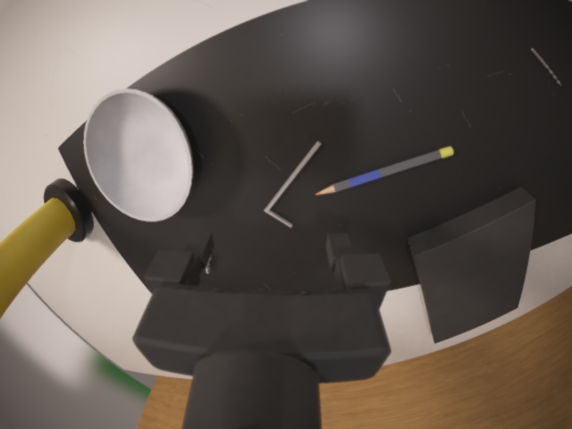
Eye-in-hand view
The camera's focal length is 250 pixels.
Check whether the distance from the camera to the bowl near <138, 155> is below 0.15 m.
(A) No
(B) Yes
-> A
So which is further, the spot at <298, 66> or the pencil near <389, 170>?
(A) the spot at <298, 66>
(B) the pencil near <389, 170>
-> B
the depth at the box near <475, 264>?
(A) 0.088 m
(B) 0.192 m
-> B
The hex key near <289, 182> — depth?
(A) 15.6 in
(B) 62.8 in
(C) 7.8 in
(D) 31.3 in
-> C
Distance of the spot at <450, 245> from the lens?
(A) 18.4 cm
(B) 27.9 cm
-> A
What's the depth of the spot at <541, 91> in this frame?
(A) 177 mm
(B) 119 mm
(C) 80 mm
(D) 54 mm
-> B
